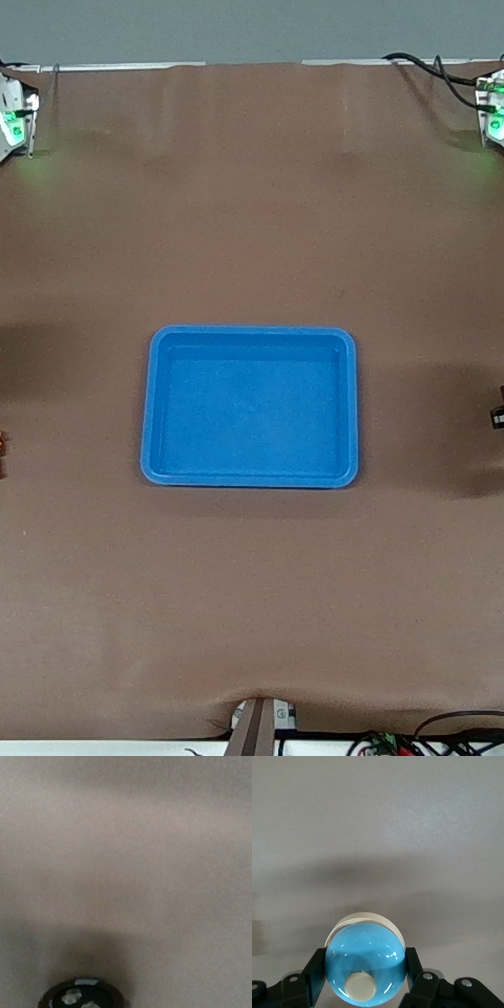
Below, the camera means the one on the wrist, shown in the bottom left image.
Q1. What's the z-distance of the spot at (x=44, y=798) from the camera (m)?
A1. The depth of the spot at (x=44, y=798) is 0.126 metres.

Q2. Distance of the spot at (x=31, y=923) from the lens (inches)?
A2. Measured from the camera, the spot at (x=31, y=923) is 5.7 inches away.

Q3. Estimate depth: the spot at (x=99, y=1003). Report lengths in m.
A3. The range from the camera to the spot at (x=99, y=1003) is 0.141 metres.

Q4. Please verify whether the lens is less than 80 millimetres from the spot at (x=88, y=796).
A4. no

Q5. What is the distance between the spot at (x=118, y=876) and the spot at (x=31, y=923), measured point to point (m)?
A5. A straight line from the spot at (x=118, y=876) to the spot at (x=31, y=923) would be 0.036 metres long.

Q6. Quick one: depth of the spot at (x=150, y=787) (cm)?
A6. Along the camera's viewing axis, the spot at (x=150, y=787) is 12.4 centimetres out.

